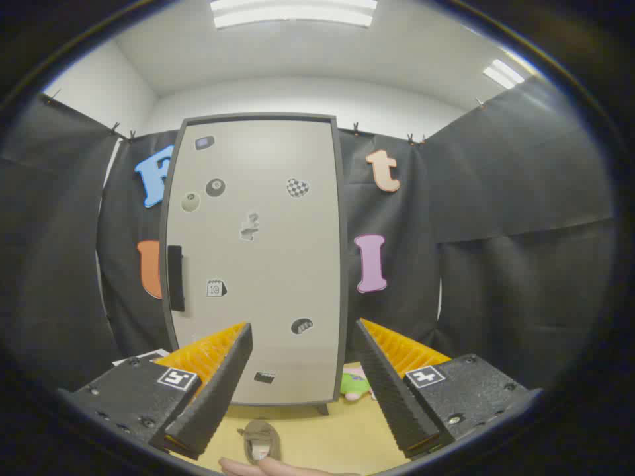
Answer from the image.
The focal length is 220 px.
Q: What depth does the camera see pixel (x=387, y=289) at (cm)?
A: Estimated at 116.6 cm.
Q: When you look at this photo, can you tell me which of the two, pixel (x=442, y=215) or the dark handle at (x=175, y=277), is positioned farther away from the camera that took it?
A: Pixel (x=442, y=215) sits farther back.
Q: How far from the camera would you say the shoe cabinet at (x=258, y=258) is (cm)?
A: Close to 40.2 cm.
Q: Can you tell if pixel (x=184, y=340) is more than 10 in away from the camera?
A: Yes.
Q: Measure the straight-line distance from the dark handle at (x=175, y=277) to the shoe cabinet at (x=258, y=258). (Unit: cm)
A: They're about 17.6 cm apart.
